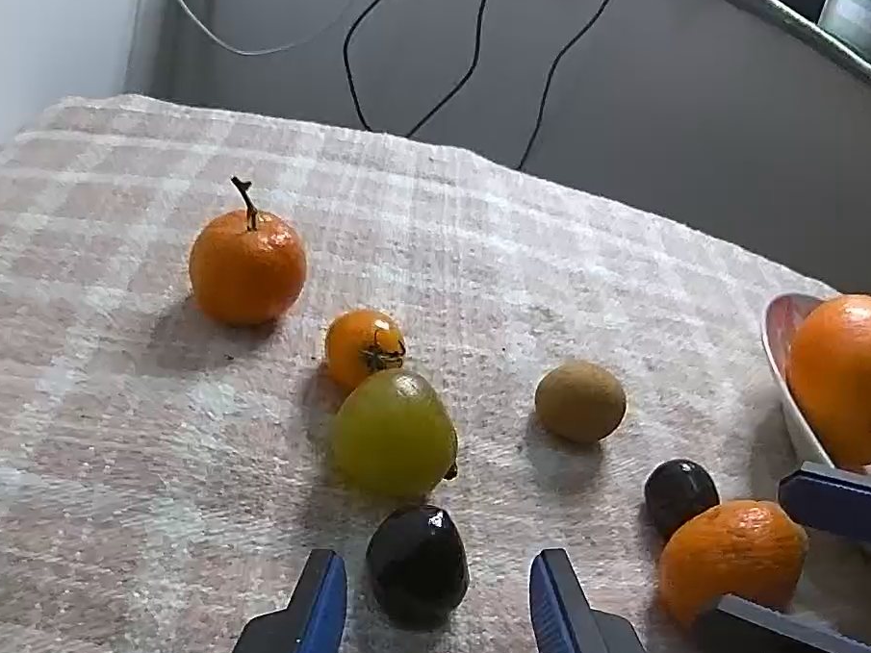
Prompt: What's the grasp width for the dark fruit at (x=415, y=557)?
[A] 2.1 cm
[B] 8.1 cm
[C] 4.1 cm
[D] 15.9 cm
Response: A

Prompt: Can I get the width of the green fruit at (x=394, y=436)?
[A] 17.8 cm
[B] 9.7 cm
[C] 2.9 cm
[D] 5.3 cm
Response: C

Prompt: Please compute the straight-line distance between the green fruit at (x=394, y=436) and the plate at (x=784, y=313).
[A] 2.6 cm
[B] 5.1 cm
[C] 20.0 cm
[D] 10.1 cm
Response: C

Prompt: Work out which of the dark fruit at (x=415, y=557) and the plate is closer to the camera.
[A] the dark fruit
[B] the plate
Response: A

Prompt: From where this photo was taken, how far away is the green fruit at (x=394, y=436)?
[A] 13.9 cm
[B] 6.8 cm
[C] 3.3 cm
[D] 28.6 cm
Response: A

